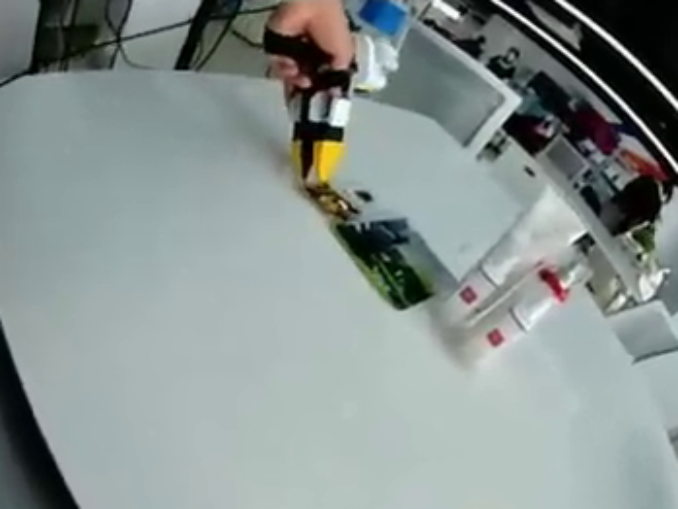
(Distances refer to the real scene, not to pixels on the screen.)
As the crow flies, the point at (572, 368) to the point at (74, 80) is 841 millimetres.
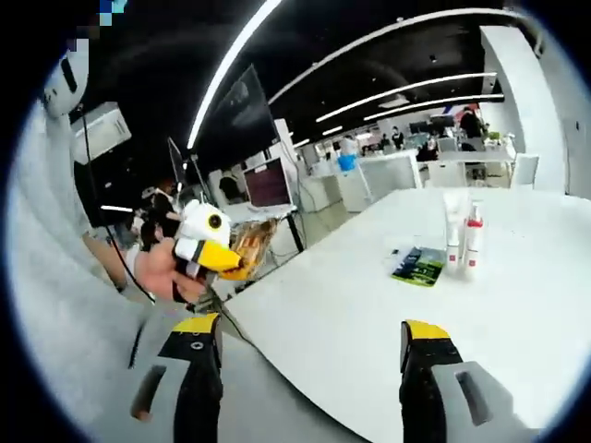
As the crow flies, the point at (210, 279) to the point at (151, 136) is 3883 millimetres.
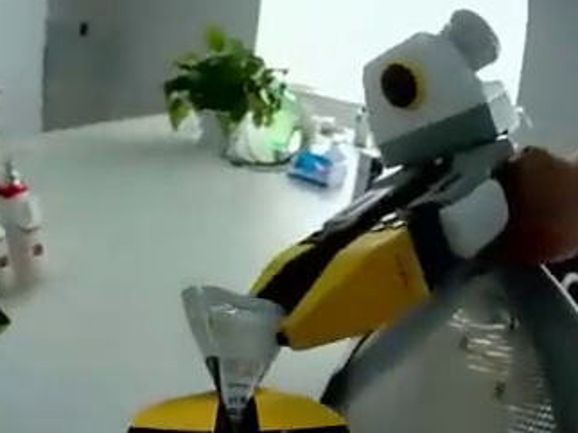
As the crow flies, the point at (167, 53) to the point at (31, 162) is 2184 millimetres.
